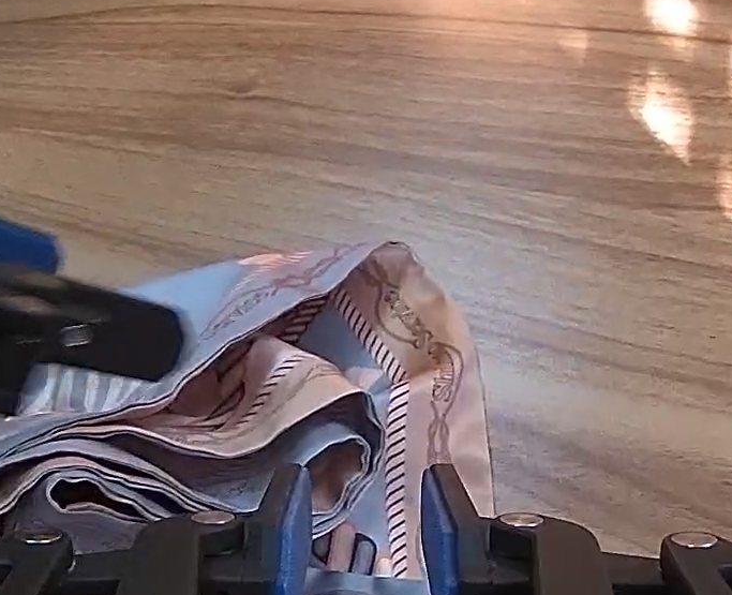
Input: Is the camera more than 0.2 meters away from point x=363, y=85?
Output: yes
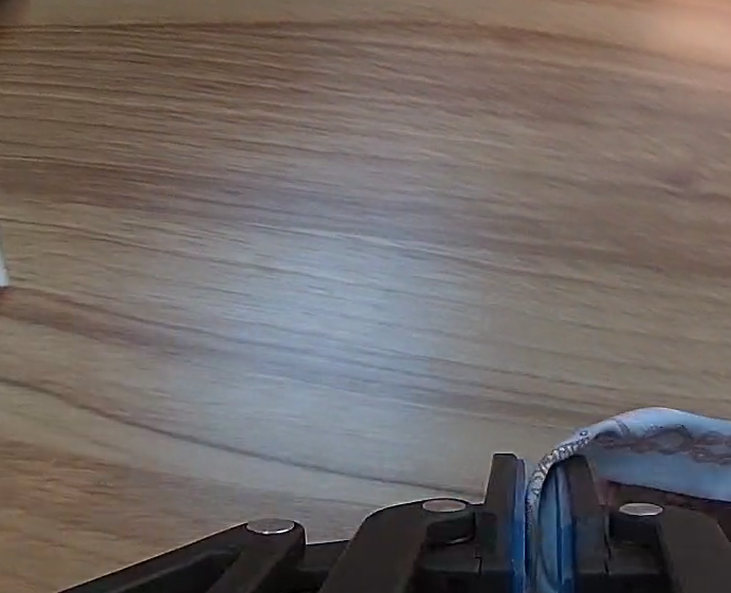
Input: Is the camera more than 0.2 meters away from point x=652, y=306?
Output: yes
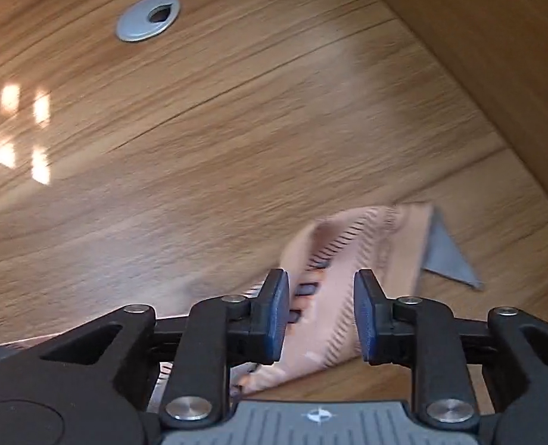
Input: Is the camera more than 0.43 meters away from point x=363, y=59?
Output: no
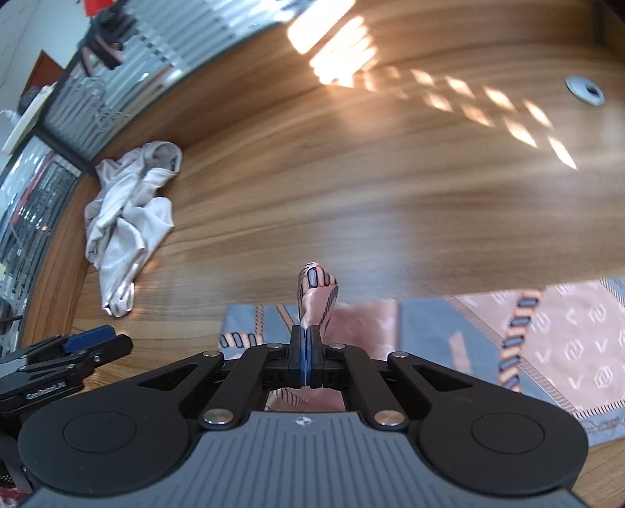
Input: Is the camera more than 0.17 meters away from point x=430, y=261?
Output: yes
